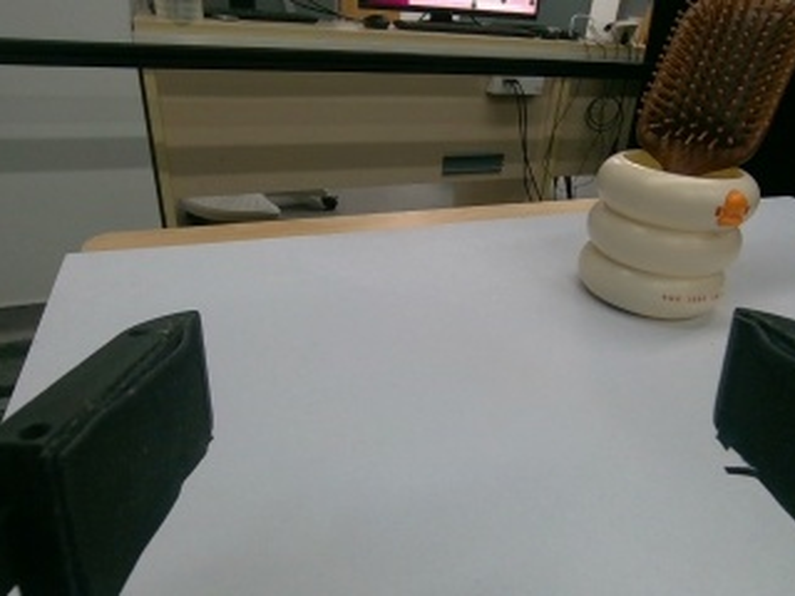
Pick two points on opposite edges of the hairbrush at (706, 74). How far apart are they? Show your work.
Physical size ~ 8.2 cm
Opposite edges: (661, 54), (775, 104)
Size in the image = sqrt((775 - 661)**2 + (104 - 54)**2) = 124 px
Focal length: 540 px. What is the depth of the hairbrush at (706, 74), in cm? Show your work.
Depth = focal length * physical size / size in the image = 540 * 8.2 / 124 = 35.7 cm
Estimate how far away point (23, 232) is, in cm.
125.5
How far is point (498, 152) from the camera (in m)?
1.652
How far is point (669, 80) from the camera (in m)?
0.373
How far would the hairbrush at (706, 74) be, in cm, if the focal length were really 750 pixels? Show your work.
Depth = focal length * physical size / size in the image = 750 * 8.2 / 124 = 49.6 cm
